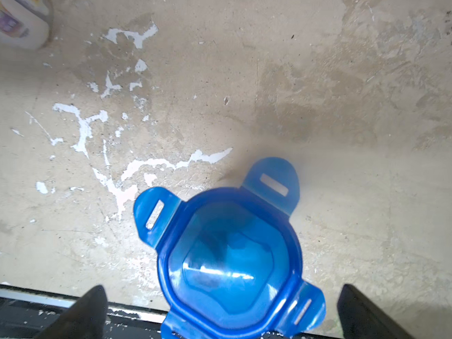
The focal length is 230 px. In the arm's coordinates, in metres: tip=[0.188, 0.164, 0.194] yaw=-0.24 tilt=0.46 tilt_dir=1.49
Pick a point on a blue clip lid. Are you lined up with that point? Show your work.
Blue clip lid: pixel (228, 261)
Going straight down, the gripper lands at: (227, 259)
Error right in the image ~ 0.001 m
Error up in the image ~ -0.001 m
Image right, in the arm's axes = (cos(yaw), sin(yaw)) = (cos(-0.24), sin(-0.24)) = (0.971, -0.238)
Image up, in the arm's axes = (-sin(yaw), cos(yaw)) = (0.238, 0.971)
Move = error right * image right + error up * image up = 0.001 * (0.971, -0.238) + (-0.001) * (0.238, 0.971) = (0.001, -0.001) m
Target = tip + move = (0.188, 0.164) + (0.001, -0.001) = (0.189, 0.163) m
Length of the move = sqrt(0.001**2 + (-0.001)**2) = 0.001 m
Lined up (within 0.02 m)? 0.001 < 0.02, so yes
